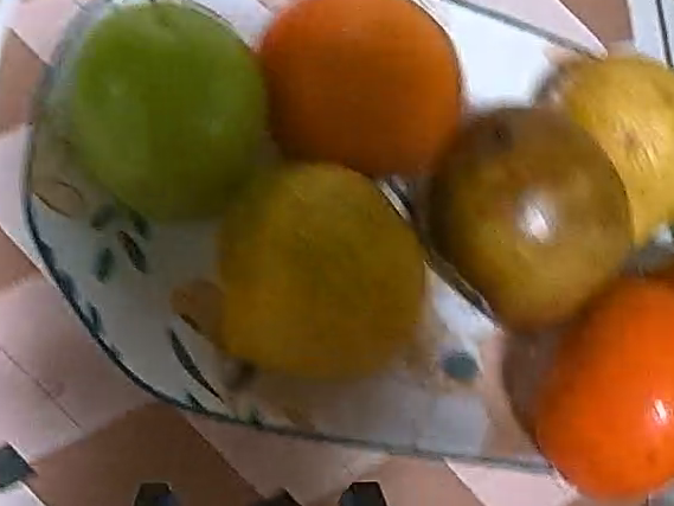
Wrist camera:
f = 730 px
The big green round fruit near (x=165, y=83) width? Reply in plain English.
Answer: The big green round fruit near (x=165, y=83) is roughly 0.052 metres across.
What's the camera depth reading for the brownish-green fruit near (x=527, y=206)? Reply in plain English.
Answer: The estimated depth of the brownish-green fruit near (x=527, y=206) from the camera is 0.181 metres.
